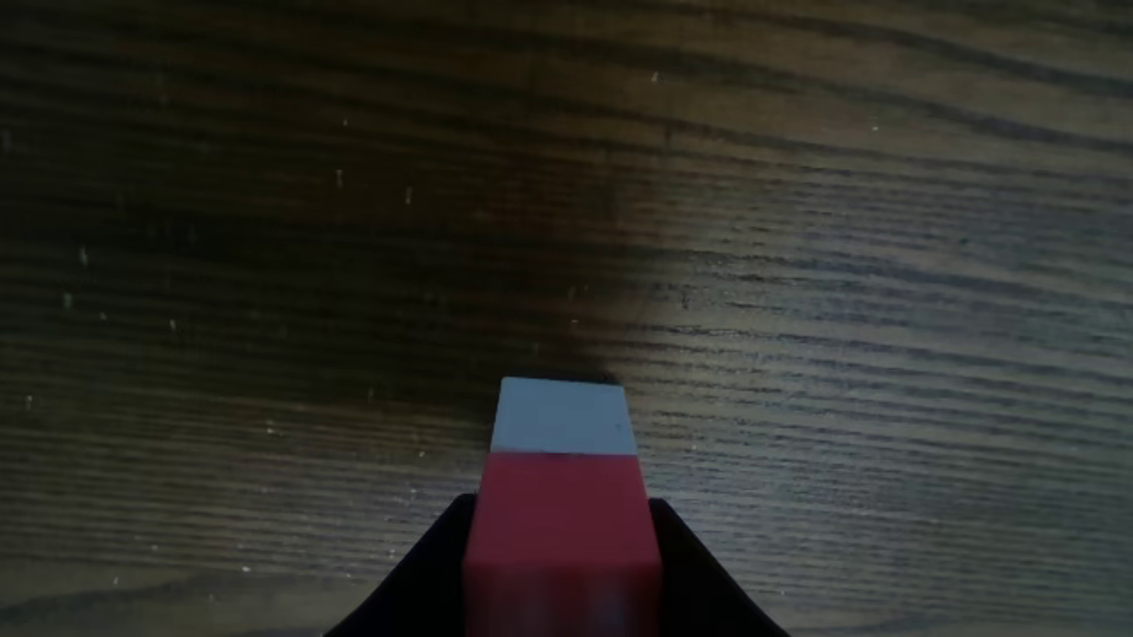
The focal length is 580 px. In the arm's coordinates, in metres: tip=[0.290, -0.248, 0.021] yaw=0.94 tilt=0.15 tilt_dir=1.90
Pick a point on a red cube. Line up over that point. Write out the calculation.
Red cube: pixel (562, 505)
Spot straight below the gripper: (555, 532)
Error right in the picture: about 0.001 m
Error up in the picture: about 0.011 m
Picture right, in the arm's axes = (cos(yaw), sin(yaw)) = (cos(0.94), sin(0.94)) = (0.590, 0.808)
Picture up, in the arm's axes = (-sin(yaw), cos(yaw)) = (-0.808, 0.590)
Move = error right * picture right + error up * picture up = 0.001 * (0.590, 0.808) + 0.011 * (-0.808, 0.590) = (-0.008, 0.007) m
Target = tip + move = (0.290, -0.248) + (-0.008, 0.007) = (0.282, -0.241) m
Distance to move = sqrt((-0.008)^2 + 0.007^2) = 0.011 m
Already lined up (within 0.02 m)? 0.011 < 0.02, so yes
